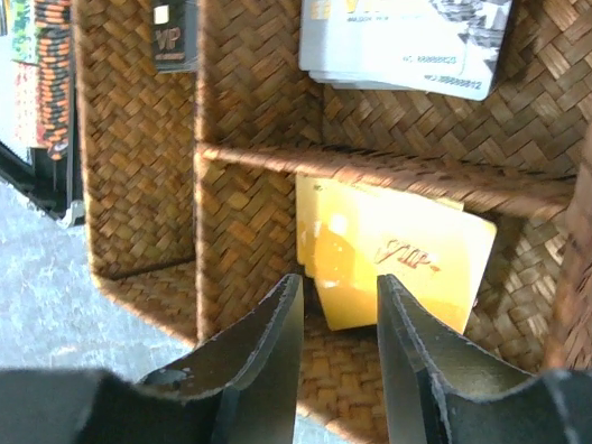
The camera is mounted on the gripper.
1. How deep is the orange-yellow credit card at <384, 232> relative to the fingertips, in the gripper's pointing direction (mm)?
56 millimetres
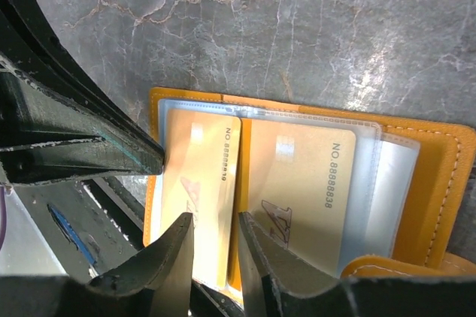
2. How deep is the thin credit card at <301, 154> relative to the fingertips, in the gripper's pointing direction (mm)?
7 millimetres
